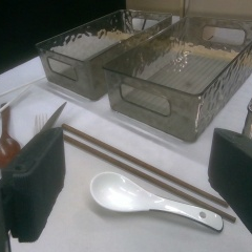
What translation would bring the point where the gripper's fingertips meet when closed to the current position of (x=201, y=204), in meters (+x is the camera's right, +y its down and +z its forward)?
(0.074, 0.072, 0.126)

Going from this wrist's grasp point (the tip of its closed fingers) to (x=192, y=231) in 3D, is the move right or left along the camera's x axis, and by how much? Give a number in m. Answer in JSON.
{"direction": "right", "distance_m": 0.060}

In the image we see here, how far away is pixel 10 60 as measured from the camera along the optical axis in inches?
49.39

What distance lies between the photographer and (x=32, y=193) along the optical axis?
0.063 meters

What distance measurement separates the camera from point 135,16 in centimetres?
55.2

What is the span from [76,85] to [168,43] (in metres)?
0.197

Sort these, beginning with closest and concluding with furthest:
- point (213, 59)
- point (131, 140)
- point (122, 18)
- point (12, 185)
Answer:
1. point (12, 185)
2. point (131, 140)
3. point (213, 59)
4. point (122, 18)

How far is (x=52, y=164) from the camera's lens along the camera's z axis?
7.7 cm

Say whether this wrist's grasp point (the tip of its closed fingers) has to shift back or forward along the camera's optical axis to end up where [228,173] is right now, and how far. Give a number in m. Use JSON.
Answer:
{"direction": "back", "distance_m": 0.021}

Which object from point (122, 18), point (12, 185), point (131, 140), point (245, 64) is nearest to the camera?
point (12, 185)

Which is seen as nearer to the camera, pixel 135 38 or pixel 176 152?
pixel 176 152

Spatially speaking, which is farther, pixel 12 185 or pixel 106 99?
pixel 106 99

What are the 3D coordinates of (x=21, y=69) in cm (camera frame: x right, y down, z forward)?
(-25.0, -13.4, 53.3)

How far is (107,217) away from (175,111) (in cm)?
14.8

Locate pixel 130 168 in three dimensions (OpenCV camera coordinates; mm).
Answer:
(5, 52, 280)

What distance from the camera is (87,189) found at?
0.266 meters

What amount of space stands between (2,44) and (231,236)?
1.343 metres

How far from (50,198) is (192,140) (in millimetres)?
250

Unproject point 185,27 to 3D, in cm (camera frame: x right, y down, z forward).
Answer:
(12.0, -19.9, 46.8)

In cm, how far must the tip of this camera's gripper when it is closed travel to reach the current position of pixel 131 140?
20.8

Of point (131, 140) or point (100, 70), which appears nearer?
point (131, 140)

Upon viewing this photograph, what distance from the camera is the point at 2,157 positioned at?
294 mm

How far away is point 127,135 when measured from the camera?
32.7 centimetres

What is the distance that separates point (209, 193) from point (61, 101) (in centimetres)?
29.3

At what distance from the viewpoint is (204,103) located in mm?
273

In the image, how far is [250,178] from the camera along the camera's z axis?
0.264 ft

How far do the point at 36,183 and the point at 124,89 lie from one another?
12.18 inches
